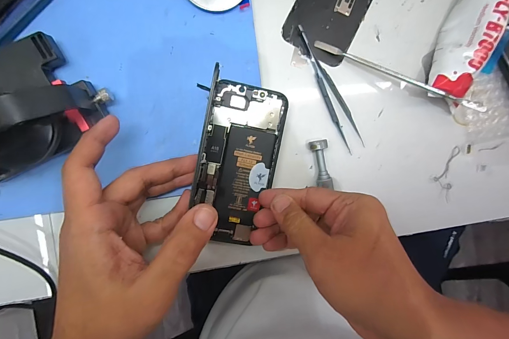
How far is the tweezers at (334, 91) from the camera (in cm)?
27.0
